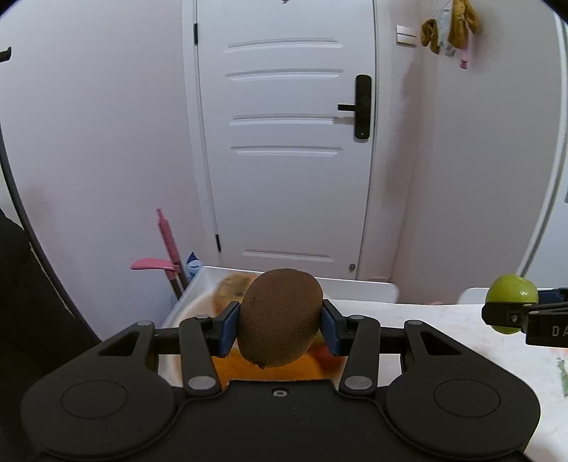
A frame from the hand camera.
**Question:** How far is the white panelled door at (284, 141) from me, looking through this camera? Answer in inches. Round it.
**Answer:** 43

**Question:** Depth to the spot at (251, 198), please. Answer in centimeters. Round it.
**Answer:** 128

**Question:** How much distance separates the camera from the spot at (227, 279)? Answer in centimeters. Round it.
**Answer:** 30

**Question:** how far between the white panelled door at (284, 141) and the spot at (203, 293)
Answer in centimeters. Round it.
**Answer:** 94

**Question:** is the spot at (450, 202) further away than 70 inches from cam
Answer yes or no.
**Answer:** No.

